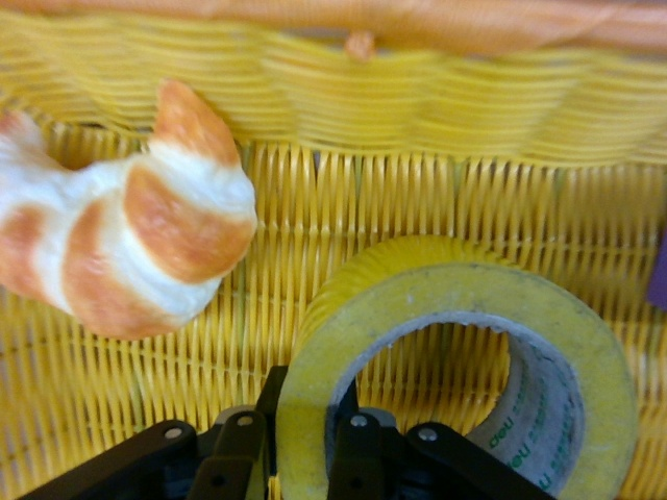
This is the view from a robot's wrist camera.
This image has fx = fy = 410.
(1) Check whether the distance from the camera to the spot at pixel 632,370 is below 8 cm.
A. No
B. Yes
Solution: A
